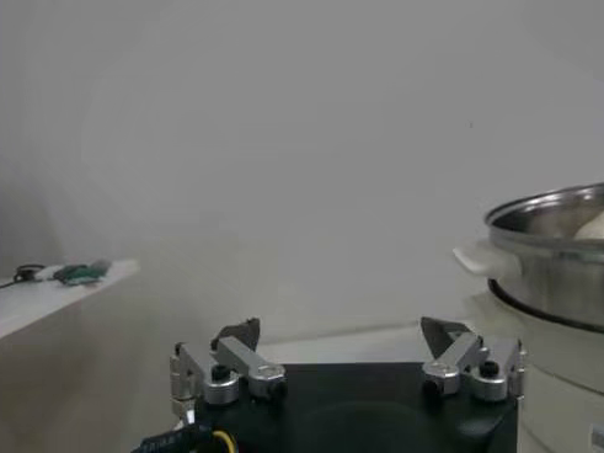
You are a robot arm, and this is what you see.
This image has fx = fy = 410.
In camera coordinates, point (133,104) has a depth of 72.7 centimeters.
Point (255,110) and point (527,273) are 50.7 centimeters apart.
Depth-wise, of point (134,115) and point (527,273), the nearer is point (527,273).
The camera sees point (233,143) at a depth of 70.8 centimeters.
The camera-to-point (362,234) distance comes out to 69.8 centimeters.
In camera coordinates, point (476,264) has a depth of 36.3 centimeters.
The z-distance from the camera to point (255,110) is 69.1 centimeters.
